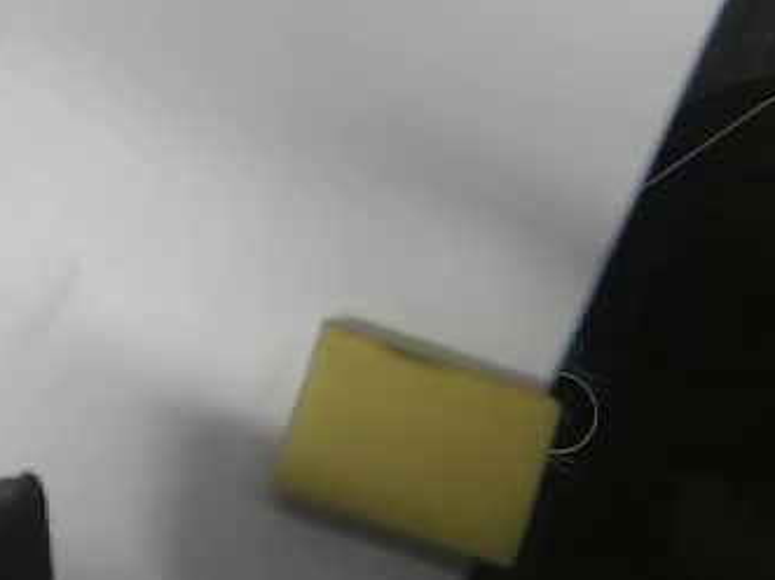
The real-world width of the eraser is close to 31 millimeters.
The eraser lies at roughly 141 millimeters from the camera.
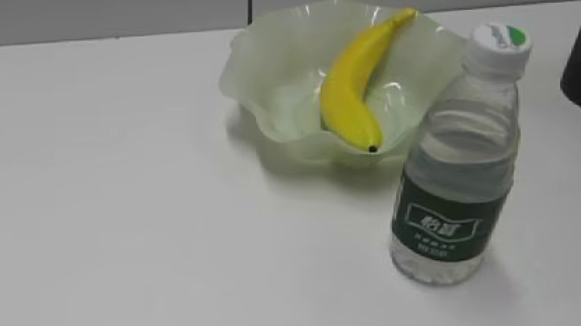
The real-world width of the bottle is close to 59 millimeters.
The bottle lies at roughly 399 millimeters from the camera.
